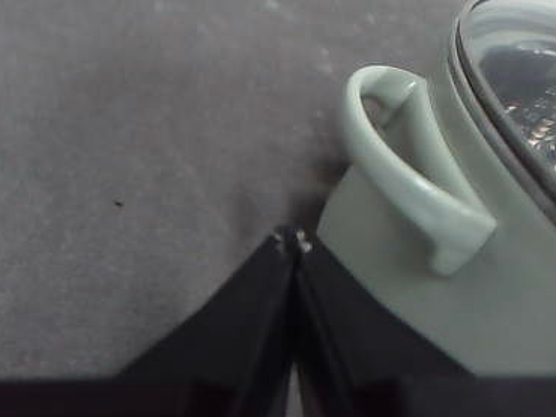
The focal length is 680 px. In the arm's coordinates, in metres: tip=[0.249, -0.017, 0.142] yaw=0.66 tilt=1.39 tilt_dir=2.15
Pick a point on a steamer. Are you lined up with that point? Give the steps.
Steamer: pixel (462, 288)
Going straight down, the gripper lands: below the picture
Error right in the picture ≈ 0.068 m
Error up in the picture ≈ 0.043 m
Picture right, in the arm's axes = (cos(yaw), sin(yaw)) = (cos(0.66), sin(0.66)) = (0.790, 0.613)
Picture up, in the arm's axes = (-sin(yaw), cos(yaw)) = (-0.613, 0.790)
Move = error right × picture right + error up × picture up = 0.068 × (0.790, 0.613) + 0.043 × (-0.613, 0.790) = (0.027, 0.076) m
Target = tip + move = (0.249, -0.017) + (0.027, 0.076) = (0.276, 0.059) m
Length of the move = √(0.027² + 0.076²) = 0.081 m
Lined up (within 0.02 m)? 0.081 ≥ 0.02, so no
